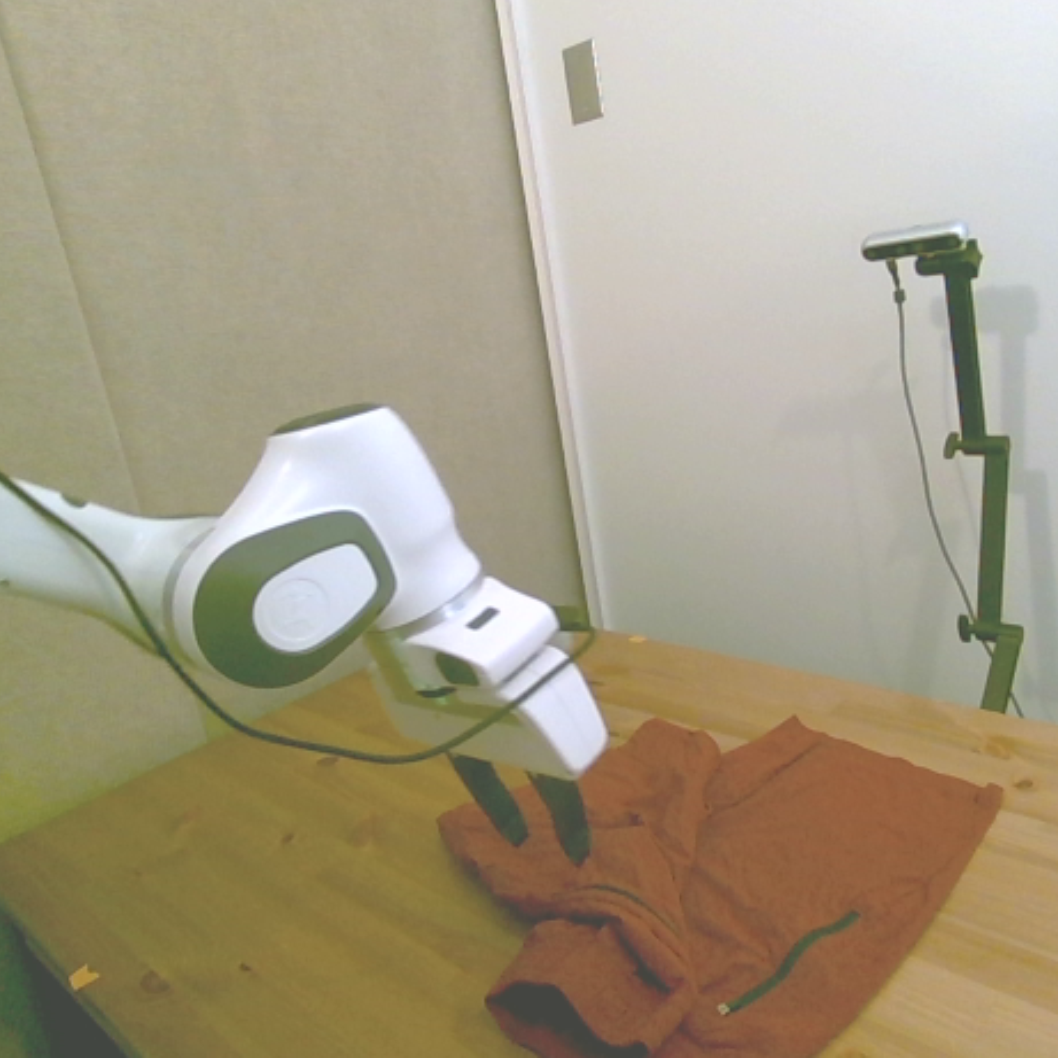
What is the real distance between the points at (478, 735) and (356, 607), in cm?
15.4
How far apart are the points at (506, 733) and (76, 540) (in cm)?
27.9
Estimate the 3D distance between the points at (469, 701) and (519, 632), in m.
0.084
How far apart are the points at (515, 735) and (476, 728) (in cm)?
4.0
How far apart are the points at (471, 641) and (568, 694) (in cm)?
6.9
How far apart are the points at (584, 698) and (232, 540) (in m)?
0.228
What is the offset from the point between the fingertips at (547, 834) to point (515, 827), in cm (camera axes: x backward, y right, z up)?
-1.5, -2.6, 0.0
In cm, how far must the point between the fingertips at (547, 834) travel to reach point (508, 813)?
3.4
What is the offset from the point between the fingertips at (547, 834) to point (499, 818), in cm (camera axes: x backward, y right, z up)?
-0.8, -3.7, 0.9
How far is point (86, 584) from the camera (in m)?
0.524
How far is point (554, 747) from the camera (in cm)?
56.1
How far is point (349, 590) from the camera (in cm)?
50.5
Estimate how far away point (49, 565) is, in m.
0.507
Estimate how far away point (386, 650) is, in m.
0.573
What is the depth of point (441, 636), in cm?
55.7
